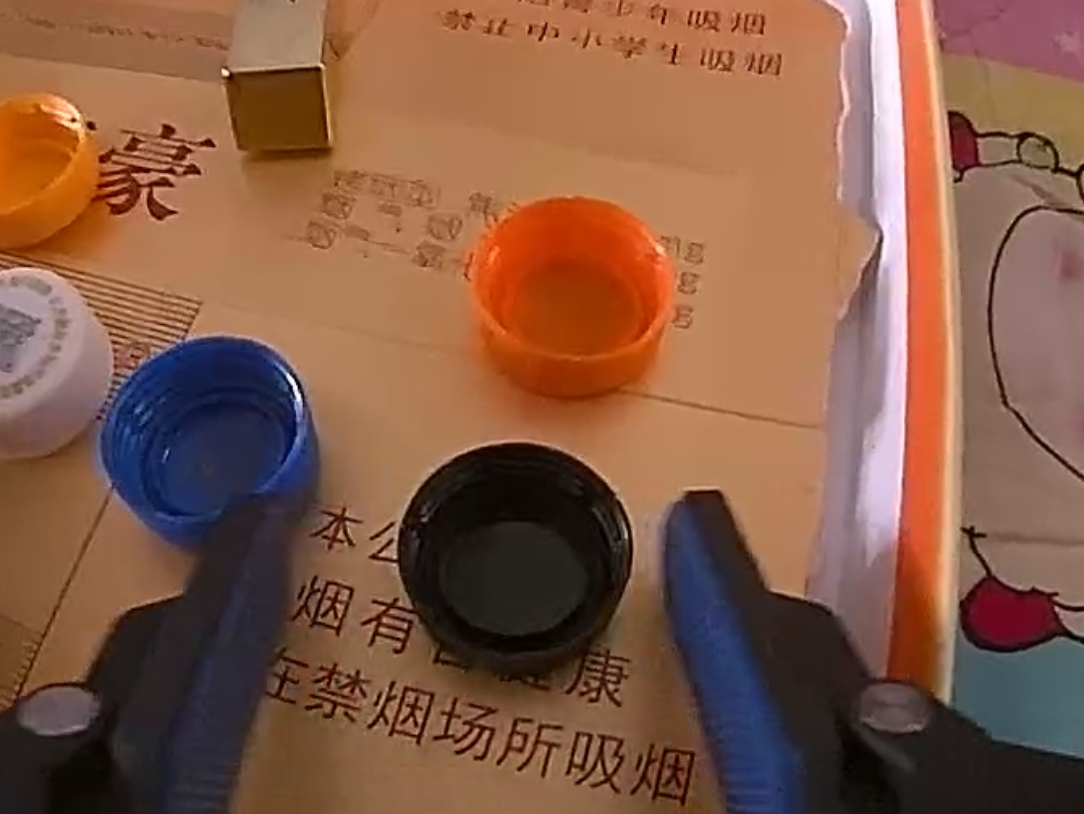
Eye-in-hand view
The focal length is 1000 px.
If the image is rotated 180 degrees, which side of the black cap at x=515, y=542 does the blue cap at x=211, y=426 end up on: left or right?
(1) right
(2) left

(1)

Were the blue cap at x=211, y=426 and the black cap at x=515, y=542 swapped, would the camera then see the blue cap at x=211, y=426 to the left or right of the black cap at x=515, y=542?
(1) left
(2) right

(2)

